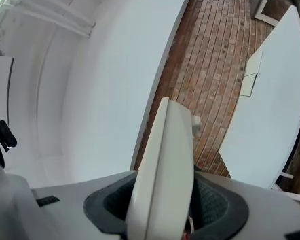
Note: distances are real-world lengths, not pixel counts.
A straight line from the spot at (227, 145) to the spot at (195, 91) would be 48.4 centimetres long.
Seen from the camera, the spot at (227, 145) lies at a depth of 59.1 centimetres.
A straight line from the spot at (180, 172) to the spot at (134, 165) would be 108.0 centimetres long.
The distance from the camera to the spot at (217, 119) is 71.0 centimetres.
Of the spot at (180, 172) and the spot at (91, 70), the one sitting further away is the spot at (91, 70).
